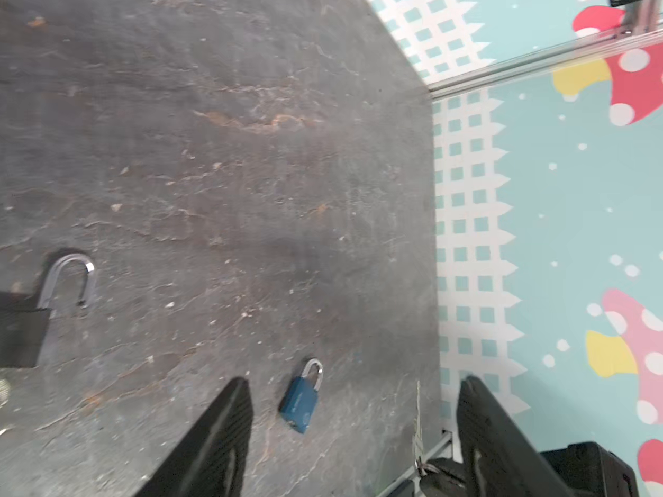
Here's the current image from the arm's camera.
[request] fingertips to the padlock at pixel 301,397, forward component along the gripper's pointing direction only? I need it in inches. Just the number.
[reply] 6.6
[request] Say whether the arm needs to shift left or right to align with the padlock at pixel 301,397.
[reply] left
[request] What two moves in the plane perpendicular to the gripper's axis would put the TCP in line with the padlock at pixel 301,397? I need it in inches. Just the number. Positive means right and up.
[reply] (-1.9, -9.2)
